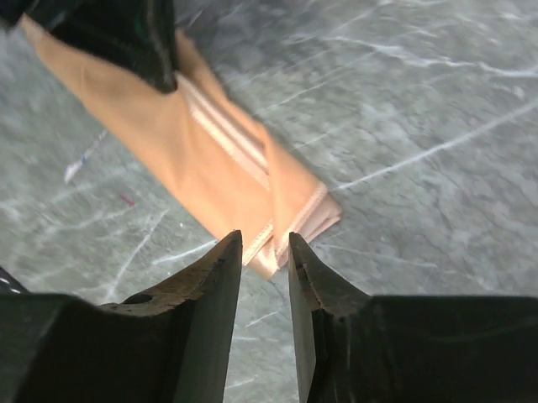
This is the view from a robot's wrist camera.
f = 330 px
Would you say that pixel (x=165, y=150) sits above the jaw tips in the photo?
yes

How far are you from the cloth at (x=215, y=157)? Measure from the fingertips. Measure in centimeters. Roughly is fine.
10 centimeters

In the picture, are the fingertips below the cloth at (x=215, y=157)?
yes

